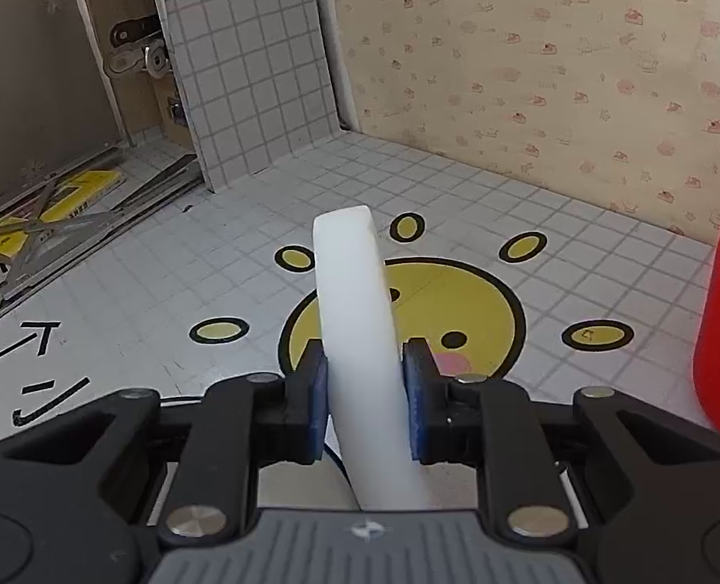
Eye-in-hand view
1. please estimate depth for the folded metal stand at (x=86, y=240)
Reply in plain English.
Roughly 39.9 cm.
2. How far off is the white sponge at (x=354, y=298) from whoever took this picture? Reply in plain English.
14.3 cm.
3. Farther one, the spot at pixel (x=546, y=324) or the spot at pixel (x=659, y=468)? Reply in plain English.
The more distant is the spot at pixel (x=546, y=324).
4. I'd like the distance from the camera to the spot at pixel (x=153, y=366). Reply in plain English.
Somewhere near 29.1 cm.
5. What's the extra depth of the spot at pixel (x=4, y=314) beyond the spot at pixel (x=696, y=489)? Reply in plain English.
About 29.1 cm.
